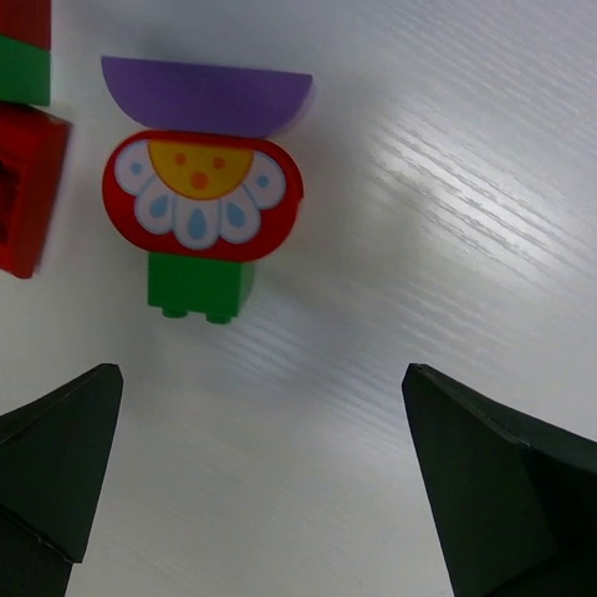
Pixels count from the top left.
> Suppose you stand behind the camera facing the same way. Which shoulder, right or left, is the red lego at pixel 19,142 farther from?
Right
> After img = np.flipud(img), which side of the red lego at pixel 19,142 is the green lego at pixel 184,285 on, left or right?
Right
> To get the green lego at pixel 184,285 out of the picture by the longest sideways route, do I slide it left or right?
Right
